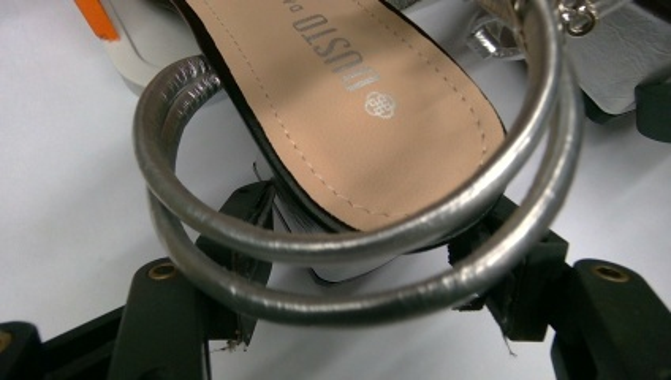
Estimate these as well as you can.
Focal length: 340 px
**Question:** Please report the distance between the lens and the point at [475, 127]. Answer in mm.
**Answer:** Around 82 mm.

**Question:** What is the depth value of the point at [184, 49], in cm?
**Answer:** Around 14 cm.

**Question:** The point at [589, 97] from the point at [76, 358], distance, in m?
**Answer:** Around 0.19 m.

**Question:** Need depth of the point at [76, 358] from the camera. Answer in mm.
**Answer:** Around 60 mm.

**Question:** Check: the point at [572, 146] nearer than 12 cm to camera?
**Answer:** Yes.

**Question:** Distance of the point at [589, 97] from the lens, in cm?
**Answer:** Around 15 cm.

